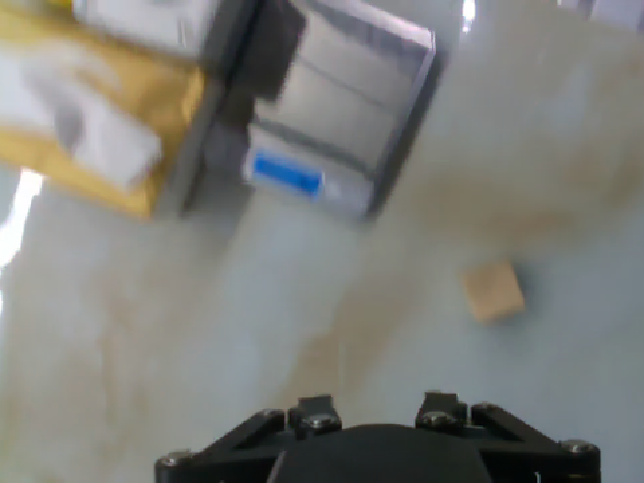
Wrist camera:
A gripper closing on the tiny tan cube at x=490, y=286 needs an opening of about 3.0 cm.
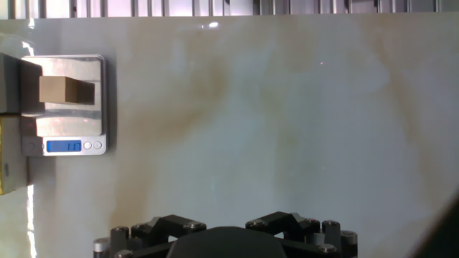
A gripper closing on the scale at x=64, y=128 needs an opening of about 10.4 cm.
